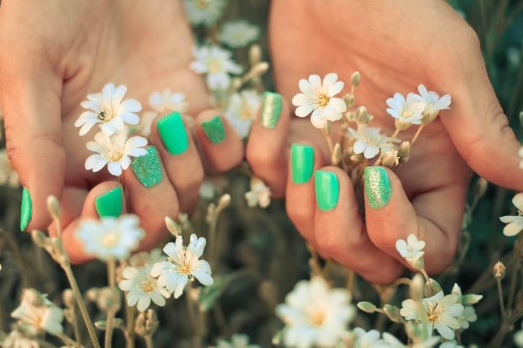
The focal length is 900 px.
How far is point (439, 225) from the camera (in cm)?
34.5
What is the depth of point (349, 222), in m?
0.34
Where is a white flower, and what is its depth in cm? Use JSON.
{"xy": [110, 236], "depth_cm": 27.1}
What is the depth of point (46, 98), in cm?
33.1
